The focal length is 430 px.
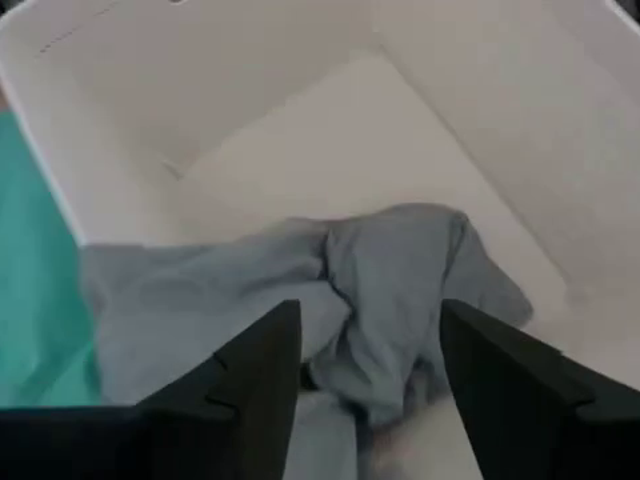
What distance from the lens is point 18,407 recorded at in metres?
0.300

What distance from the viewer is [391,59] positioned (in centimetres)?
41.1

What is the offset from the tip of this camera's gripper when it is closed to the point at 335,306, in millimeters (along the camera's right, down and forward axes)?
(-4, 21, 155)

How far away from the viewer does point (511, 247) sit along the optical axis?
1.149 feet

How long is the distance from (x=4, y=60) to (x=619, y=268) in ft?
1.352

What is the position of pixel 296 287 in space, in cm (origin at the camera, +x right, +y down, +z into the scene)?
(-1.4, 2.9, 26.9)

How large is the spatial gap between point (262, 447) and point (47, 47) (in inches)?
11.72

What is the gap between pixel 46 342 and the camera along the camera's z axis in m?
0.295

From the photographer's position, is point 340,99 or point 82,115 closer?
point 82,115

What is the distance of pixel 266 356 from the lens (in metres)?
0.073

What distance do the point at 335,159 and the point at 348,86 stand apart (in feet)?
0.263

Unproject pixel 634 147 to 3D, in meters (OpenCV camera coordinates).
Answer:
(0.181, -0.053, 0.243)

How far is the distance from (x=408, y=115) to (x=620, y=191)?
0.617 feet

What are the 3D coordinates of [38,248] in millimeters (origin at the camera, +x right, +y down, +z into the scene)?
(-198, 6, 306)

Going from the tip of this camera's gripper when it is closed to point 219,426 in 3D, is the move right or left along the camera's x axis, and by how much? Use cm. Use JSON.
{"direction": "left", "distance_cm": 2.5}

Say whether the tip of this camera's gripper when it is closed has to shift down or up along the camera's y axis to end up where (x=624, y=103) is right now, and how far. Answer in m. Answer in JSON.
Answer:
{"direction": "up", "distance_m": 0.095}

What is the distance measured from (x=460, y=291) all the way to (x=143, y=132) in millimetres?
278

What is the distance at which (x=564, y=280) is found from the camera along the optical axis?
0.336m

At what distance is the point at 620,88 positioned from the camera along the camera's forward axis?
0.233 metres

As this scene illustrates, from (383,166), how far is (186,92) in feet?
0.579

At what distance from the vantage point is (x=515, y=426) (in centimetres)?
7.0

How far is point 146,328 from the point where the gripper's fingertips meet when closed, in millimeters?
156

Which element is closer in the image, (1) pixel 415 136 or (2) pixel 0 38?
(2) pixel 0 38

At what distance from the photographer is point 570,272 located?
1.096 ft

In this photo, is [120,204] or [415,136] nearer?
[120,204]
